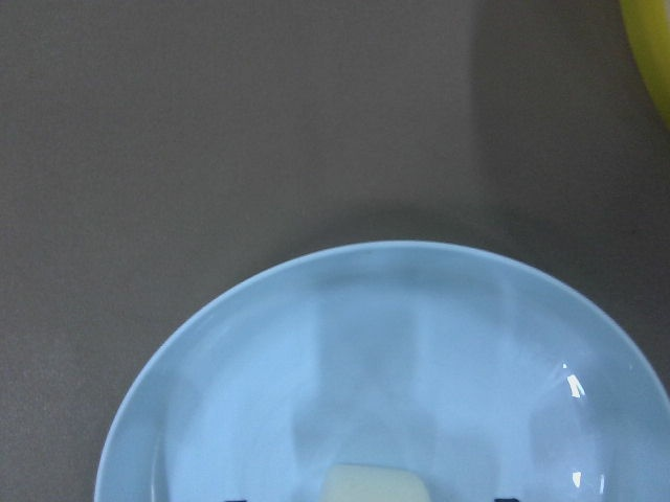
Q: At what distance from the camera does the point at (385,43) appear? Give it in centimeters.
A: around 14.9 cm
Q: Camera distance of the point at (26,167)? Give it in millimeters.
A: around 151 mm
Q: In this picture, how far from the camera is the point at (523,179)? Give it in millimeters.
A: around 156 mm
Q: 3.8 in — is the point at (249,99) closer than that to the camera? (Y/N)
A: N
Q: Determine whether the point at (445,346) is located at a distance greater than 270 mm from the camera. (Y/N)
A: N
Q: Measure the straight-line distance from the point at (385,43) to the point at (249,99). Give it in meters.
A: around 0.045 m
